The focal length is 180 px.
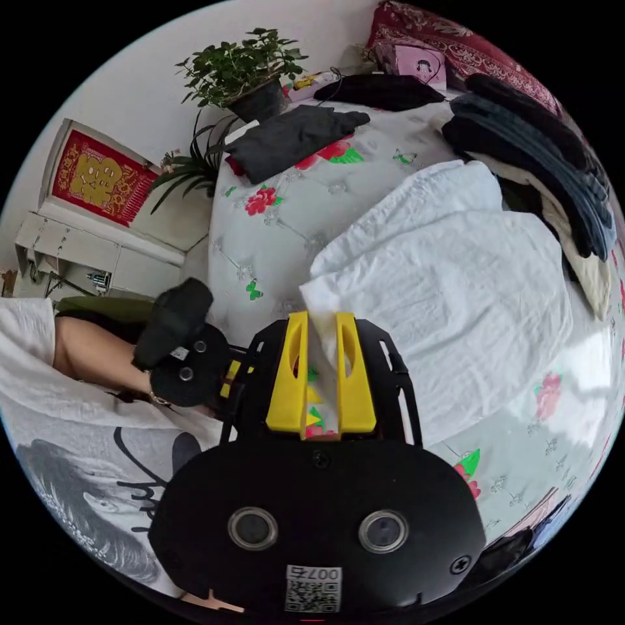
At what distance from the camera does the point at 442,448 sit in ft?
0.439

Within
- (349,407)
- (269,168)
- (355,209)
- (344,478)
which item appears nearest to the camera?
(344,478)

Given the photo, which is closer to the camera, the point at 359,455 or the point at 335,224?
the point at 359,455

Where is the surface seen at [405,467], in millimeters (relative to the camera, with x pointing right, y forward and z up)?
(28, 39, -44)

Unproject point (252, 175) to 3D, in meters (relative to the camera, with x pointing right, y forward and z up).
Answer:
(-0.119, 0.302, 0.295)

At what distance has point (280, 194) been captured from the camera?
29.5cm

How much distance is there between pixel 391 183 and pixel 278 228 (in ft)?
0.639

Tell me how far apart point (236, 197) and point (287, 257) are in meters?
0.242

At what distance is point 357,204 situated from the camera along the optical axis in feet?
0.767

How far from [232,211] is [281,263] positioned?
208 millimetres

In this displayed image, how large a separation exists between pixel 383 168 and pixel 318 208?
136mm

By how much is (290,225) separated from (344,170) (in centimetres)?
14.4

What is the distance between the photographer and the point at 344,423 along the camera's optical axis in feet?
0.193

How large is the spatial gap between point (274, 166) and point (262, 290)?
0.273 m

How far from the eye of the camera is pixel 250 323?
25.7 cm

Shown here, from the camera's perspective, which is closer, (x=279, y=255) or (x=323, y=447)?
(x=323, y=447)

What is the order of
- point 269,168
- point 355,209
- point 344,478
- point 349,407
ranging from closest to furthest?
point 344,478 < point 349,407 < point 355,209 < point 269,168

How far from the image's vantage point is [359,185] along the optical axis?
239 mm

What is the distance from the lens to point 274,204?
0.294 m

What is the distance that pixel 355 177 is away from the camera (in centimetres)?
24.4

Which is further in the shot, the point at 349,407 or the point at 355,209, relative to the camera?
the point at 355,209

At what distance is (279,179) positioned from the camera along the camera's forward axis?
1.006 ft

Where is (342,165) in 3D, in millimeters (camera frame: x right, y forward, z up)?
(57, 259, 274)
